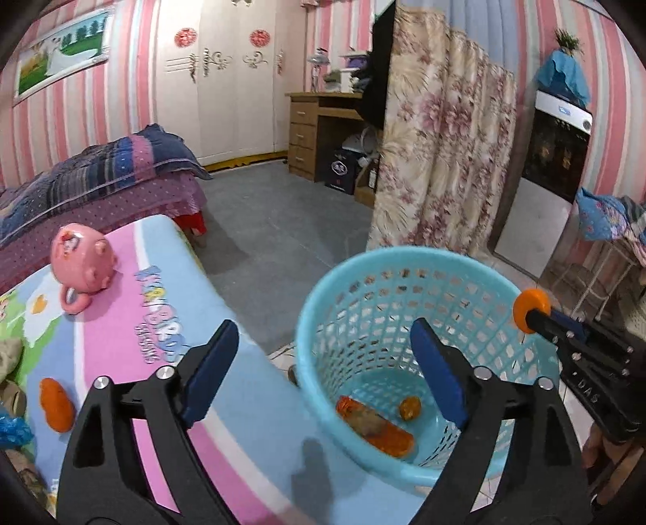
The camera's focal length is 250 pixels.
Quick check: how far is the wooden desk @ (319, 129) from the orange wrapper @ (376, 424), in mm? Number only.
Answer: 1850
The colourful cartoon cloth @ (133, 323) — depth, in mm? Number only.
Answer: 176
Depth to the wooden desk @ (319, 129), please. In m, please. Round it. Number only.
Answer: 1.70
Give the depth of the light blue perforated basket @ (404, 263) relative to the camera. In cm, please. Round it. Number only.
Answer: 28
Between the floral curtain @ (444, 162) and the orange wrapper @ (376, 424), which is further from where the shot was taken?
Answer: floral curtain
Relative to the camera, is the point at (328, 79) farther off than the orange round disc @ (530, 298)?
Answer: Yes.
